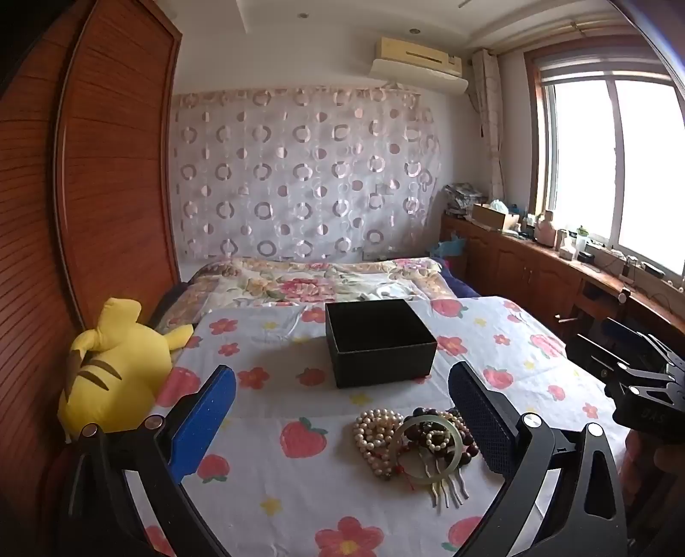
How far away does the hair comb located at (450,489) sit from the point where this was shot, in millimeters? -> Looks like 180 mm.
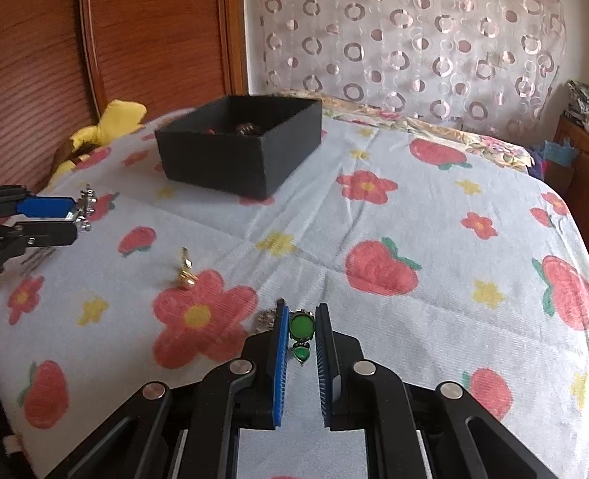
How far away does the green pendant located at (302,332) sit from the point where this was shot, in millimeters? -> Looks like 109 mm.
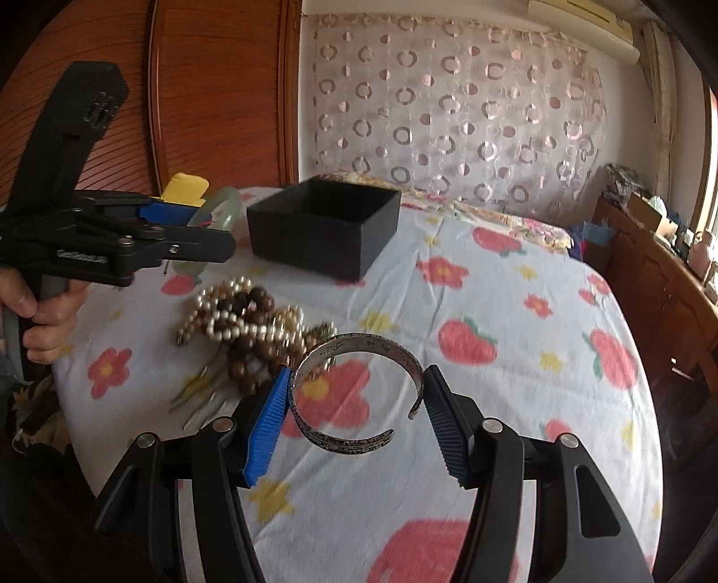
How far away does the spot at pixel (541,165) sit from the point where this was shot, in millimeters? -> Looks like 1515 mm.
